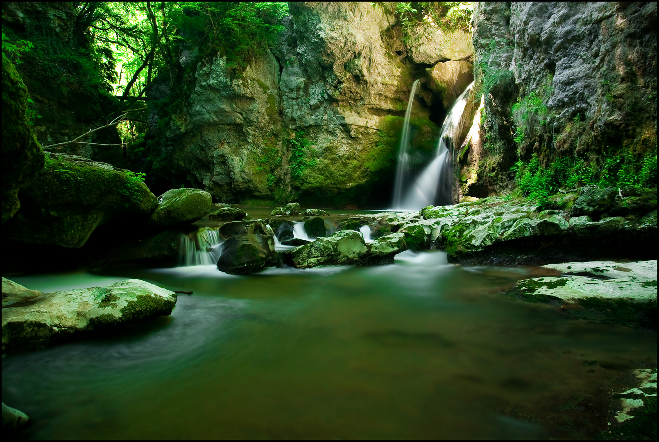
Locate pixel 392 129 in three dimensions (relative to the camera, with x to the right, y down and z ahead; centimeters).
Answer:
(294, -432, 1572)

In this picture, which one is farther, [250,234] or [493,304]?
[250,234]

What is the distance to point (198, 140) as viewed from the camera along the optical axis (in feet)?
51.8

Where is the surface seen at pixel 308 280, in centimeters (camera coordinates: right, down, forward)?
(-33, 94, 525)

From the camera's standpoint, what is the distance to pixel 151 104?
1856cm

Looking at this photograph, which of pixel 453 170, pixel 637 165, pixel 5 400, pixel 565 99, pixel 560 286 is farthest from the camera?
pixel 453 170

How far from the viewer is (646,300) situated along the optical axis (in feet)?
10.5

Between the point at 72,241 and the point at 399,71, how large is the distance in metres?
15.0

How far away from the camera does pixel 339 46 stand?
14.3 meters

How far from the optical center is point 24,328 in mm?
2760

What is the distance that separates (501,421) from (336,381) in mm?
1043

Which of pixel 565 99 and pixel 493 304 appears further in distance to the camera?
pixel 565 99

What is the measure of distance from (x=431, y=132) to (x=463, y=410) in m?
15.2

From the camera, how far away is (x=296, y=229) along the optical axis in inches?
345

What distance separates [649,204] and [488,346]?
12.5 ft

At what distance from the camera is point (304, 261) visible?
602 cm

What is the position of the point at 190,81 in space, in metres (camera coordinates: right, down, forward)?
(-6.35, -6.38, 15.30)

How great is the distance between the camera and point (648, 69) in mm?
5469

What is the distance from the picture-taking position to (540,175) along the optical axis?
757cm

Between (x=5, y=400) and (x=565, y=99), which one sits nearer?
(x=5, y=400)

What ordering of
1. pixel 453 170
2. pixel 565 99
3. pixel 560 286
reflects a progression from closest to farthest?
pixel 560 286
pixel 565 99
pixel 453 170

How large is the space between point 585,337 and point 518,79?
25.9 ft

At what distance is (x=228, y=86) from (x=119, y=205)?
1079cm
